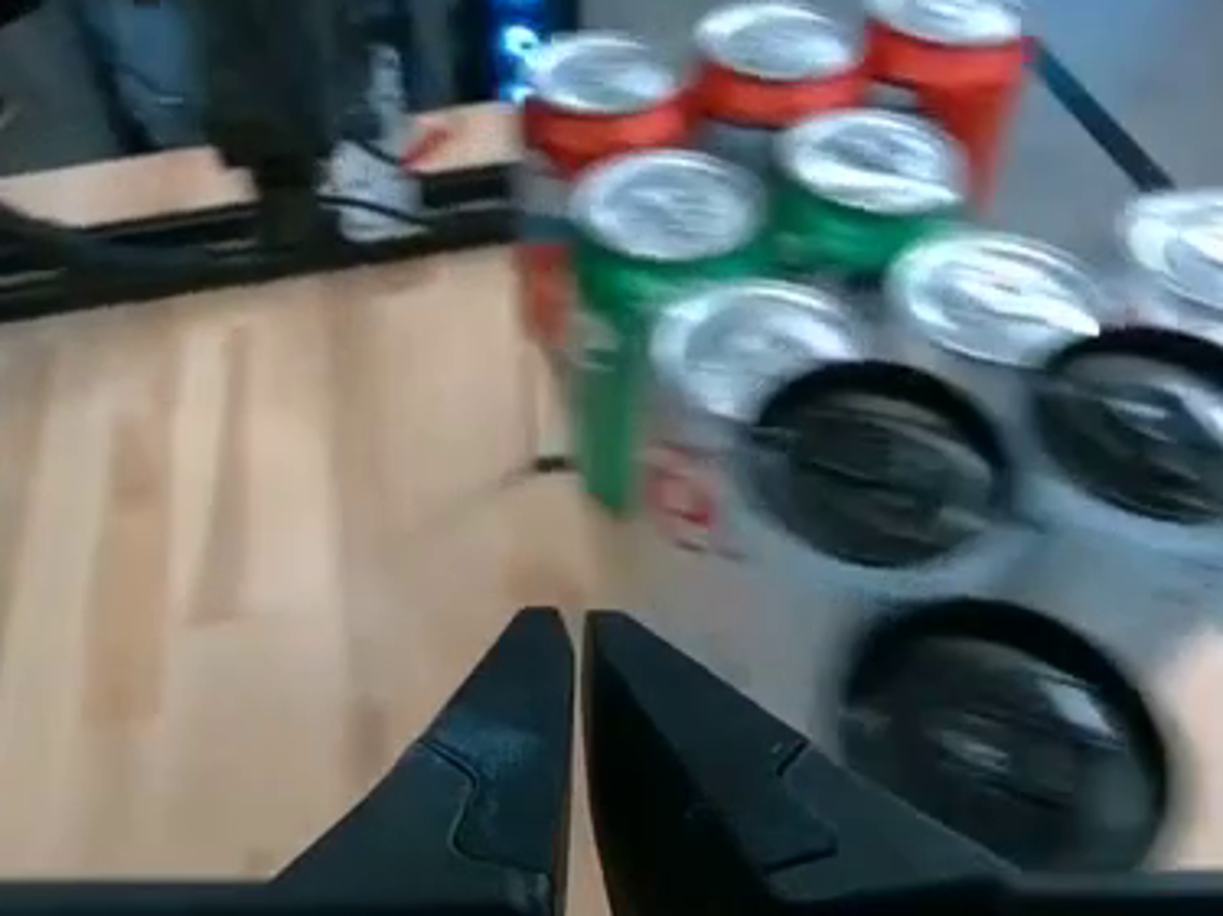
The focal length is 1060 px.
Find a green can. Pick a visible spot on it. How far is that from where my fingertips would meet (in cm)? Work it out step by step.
Where the fingertips would meet: at (595, 664), depth ≈ 10.9 cm
Green can: at (865, 161), depth ≈ 32.4 cm
Forward = object depth - fingertip depth = 32.4 - 10.9 = 21.5 cm
Right of the fingertips ≈ 10.4 cm
Down from the fingertips ≈ -11.8 cm
Straight-line distance = √(forward² + right² + down²) = √(21.5² + 10.4² + (-11.8)²) = 26.6 cm
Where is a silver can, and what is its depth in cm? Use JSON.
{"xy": [1169, 464], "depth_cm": 20.1}
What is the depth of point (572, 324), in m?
0.337
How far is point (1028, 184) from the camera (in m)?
2.039
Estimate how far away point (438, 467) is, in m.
0.616
